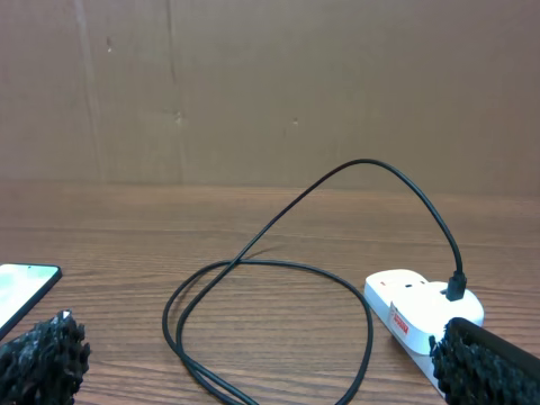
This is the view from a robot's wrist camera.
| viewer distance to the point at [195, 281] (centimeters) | 40.4 |
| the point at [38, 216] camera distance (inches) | 21.0 |
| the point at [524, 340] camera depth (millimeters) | 335 |
